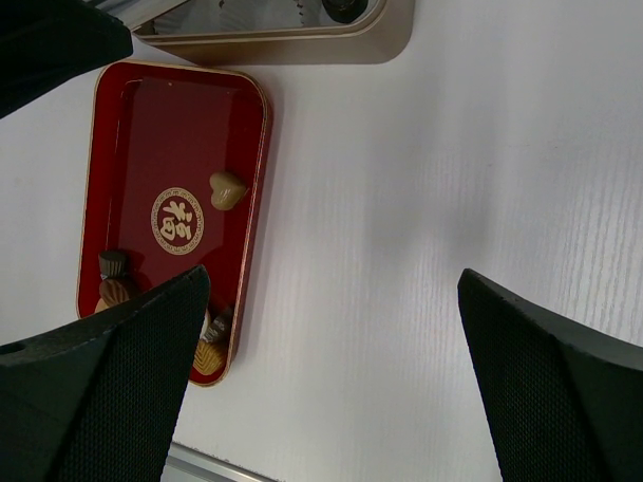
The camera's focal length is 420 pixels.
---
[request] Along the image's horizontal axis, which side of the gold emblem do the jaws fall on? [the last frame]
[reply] Right.
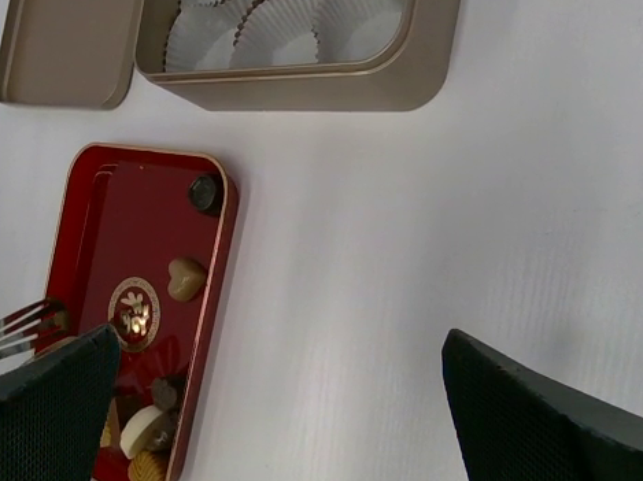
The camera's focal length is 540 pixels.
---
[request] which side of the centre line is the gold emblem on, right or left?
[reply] Left.
